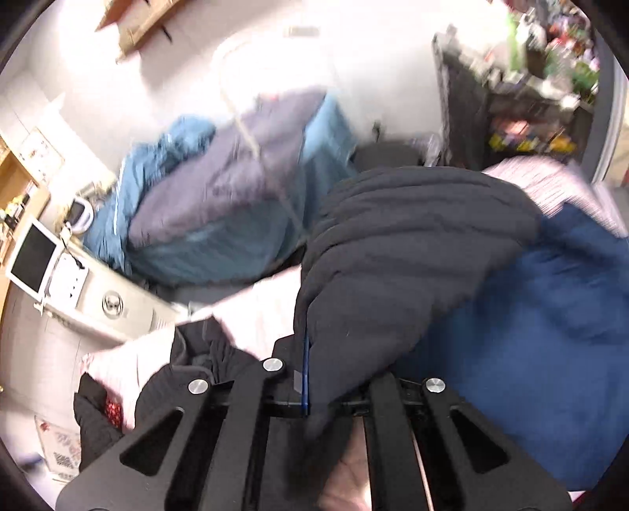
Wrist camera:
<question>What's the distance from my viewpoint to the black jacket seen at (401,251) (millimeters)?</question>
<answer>The black jacket seen at (401,251) sits about 88mm away.</answer>
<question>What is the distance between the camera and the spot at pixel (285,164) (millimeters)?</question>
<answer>The camera is 648mm from the spot at pixel (285,164).</answer>
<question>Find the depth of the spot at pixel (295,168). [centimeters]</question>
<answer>Roughly 66.6cm.</answer>
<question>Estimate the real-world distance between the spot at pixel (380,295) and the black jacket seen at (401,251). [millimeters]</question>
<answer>Straight line: 20mm.</answer>
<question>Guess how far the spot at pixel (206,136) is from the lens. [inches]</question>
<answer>That's 45.5in.</answer>
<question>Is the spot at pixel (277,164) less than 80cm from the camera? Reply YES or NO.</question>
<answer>YES</answer>
